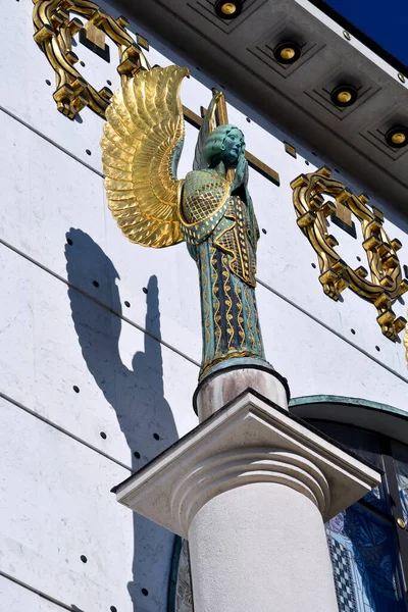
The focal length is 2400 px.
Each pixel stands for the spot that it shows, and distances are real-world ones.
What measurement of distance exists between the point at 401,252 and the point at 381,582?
3874 mm

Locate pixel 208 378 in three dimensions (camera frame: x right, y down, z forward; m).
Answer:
(0.02, 0.31, 10.07)

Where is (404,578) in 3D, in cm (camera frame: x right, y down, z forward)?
(107, 146, 1282)

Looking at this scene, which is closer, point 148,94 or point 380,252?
point 148,94

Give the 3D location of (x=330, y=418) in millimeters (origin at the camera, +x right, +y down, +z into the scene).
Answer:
(718, 637, 13589)

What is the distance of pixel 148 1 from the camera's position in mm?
14952

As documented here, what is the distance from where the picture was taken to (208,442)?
375 inches

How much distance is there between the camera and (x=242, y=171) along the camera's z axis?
1134cm

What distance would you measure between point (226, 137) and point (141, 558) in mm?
2075

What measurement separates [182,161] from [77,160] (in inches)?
45.0

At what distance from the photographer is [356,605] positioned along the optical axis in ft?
40.3

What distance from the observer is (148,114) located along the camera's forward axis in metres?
11.9

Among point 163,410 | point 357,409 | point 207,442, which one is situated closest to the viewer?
point 207,442

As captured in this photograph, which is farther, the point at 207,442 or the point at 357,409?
the point at 357,409

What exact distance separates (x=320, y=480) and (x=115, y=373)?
1944 millimetres

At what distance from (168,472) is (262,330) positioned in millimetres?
3673

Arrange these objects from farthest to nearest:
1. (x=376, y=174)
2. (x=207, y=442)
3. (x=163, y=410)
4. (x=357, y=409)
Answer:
(x=376, y=174) → (x=357, y=409) → (x=163, y=410) → (x=207, y=442)

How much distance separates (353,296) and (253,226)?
368 centimetres

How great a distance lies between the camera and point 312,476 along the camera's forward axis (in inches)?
382

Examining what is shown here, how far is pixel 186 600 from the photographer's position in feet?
34.5

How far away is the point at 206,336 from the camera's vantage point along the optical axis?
10.4 metres

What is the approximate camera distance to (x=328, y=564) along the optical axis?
9372 mm

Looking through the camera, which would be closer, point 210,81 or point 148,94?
point 148,94
